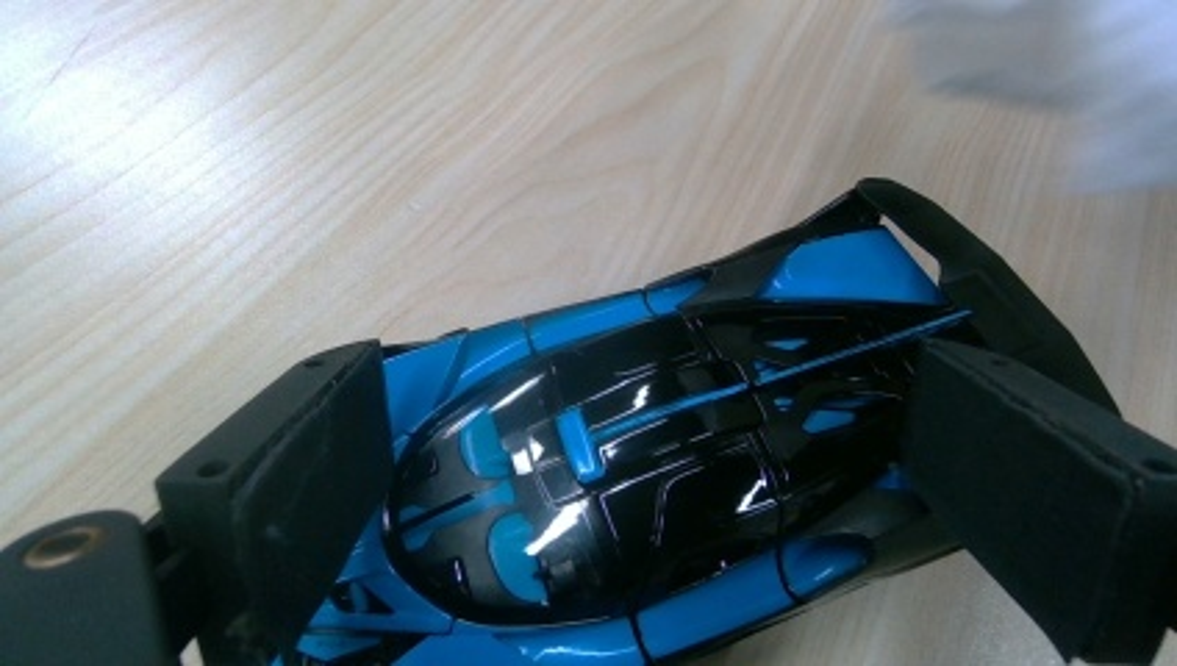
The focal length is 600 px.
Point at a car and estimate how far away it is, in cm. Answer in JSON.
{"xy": [650, 492], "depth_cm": 8.8}
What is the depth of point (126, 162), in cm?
16.4
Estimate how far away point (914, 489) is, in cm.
8.9
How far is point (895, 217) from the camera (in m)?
0.118
